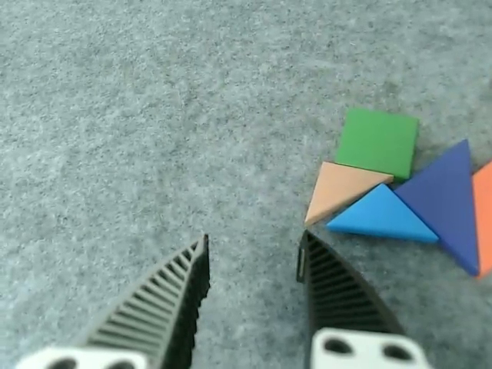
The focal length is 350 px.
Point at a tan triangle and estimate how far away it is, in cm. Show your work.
Pixel: (342, 188)
Edges: (326, 161), (350, 203)
Apparent span = sqrt((350 - 326)^2 + (203 - 161)^2) = 48 px
Real span: about 2.3 cm
Depth = focal length * real span / apparent span = 350 * 2.3 / 48 = 16.8 cm
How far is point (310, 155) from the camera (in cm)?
18.1
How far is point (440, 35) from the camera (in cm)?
19.1
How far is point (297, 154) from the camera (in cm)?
18.3
